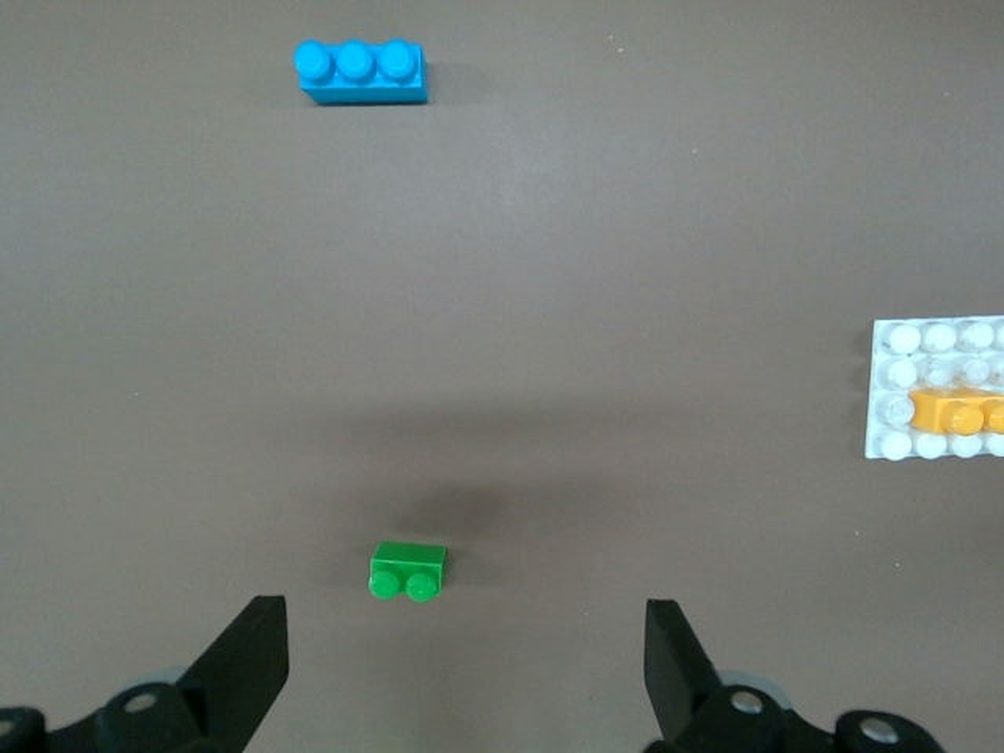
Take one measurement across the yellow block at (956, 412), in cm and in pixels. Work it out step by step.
True span ≈ 3.8 cm
Opposite edges: (956, 389), (956, 433)
Apparent span = 433 - 389 = 44 px
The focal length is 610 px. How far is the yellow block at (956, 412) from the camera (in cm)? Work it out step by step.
Distance from the camera = focal length × true span / apparent span = 610 × 3.8 / 44 = 52.7 cm
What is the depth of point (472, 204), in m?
0.51
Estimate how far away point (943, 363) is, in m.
0.53
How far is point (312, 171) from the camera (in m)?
0.51
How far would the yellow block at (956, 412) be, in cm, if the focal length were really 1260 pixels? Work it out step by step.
Distance from the camera = focal length × true span / apparent span = 1260 × 3.8 / 44 = 108.8 cm
